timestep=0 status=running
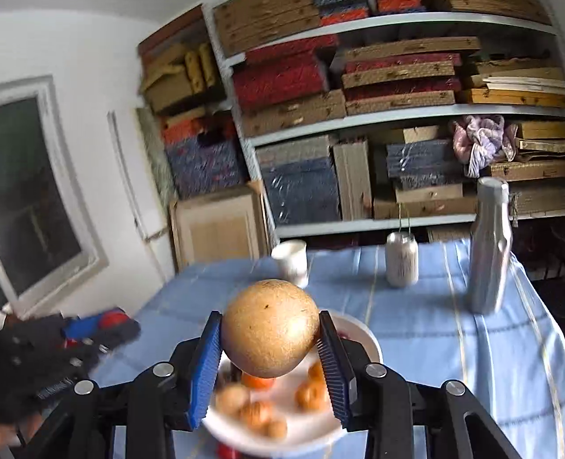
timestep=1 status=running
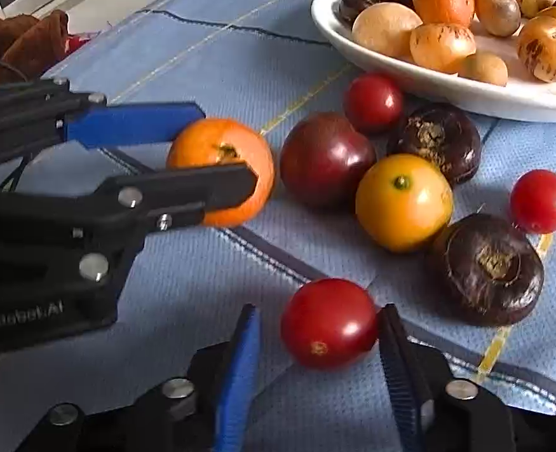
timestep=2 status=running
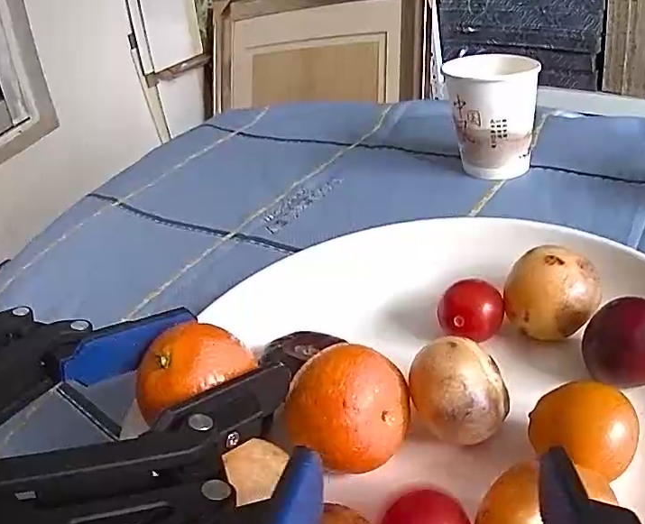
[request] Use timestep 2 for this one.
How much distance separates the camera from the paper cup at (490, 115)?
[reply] 371 millimeters
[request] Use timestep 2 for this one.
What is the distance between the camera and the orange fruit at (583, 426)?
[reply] 158 millimeters
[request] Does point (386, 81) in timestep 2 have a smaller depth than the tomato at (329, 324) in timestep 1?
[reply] Nope
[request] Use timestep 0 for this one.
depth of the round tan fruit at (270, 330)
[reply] 97 millimeters
